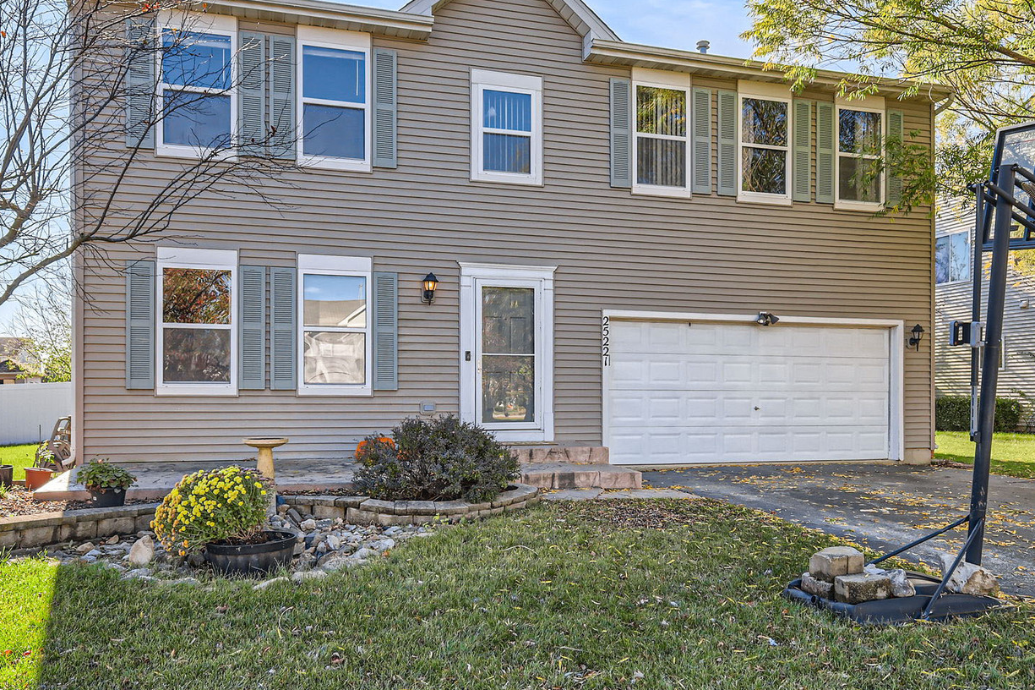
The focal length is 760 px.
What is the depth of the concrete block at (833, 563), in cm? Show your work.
Endpoints: (808, 569), (864, 555)
Actual size: about 32.7 cm
Apparent size = sqrt((864 - 808)^2 + (569 - 555)^2) = 58 px
Distance from the camera = focal length * actual size / apparent size = 760 * 32.7 / 58 = 428.5 cm
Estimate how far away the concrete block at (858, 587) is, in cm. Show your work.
Endpoints: (833, 590), (890, 585)
Actual size: about 31.4 cm
Apparent size = sqrt((890 - 833)^2 + (590 - 585)^2) = 57 px
Distance from the camera = focal length * actual size / apparent size = 760 * 31.4 / 57 = 418.7 cm
